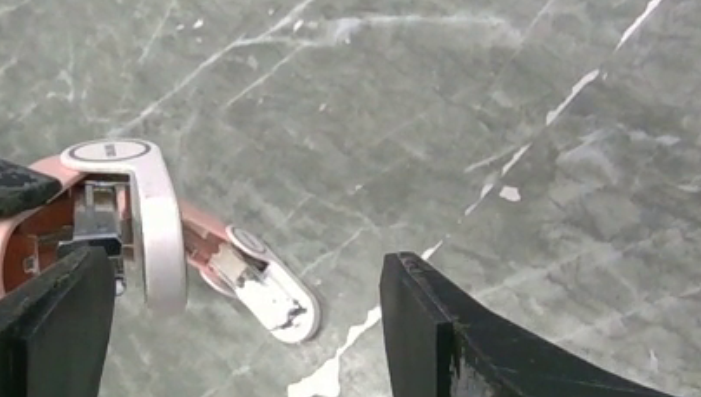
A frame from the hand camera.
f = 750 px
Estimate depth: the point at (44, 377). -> 103 mm.
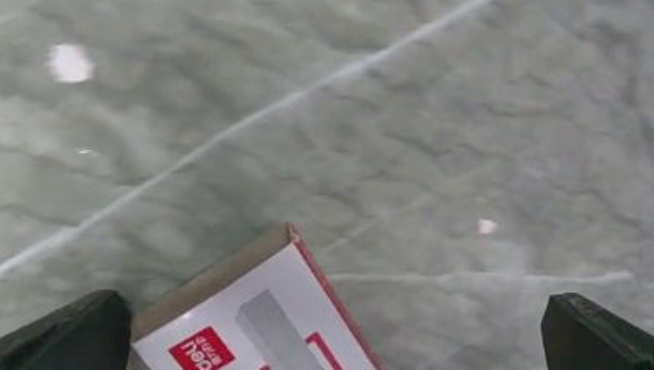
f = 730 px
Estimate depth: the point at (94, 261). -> 151 mm.
